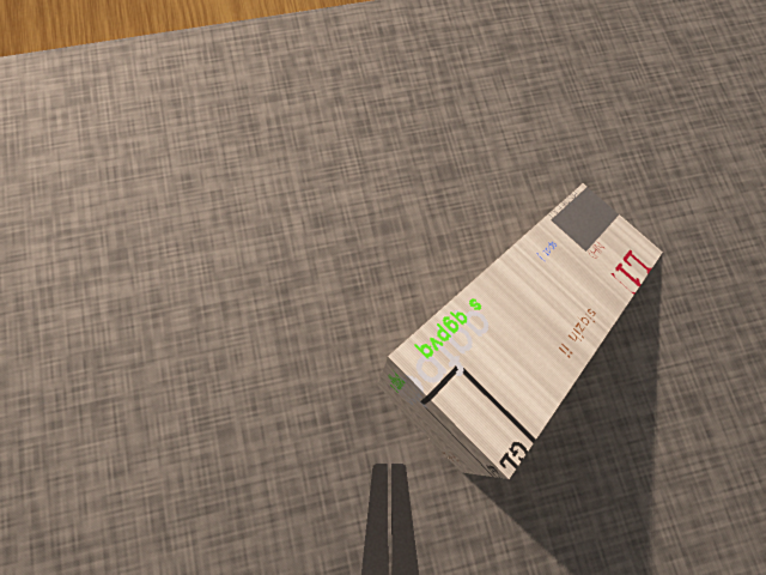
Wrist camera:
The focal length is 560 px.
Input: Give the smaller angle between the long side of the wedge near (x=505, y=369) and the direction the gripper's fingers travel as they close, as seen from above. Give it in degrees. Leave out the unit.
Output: 44
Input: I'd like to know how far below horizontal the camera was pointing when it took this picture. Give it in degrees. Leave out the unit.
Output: 73
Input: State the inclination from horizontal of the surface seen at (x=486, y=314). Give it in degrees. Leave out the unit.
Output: 28
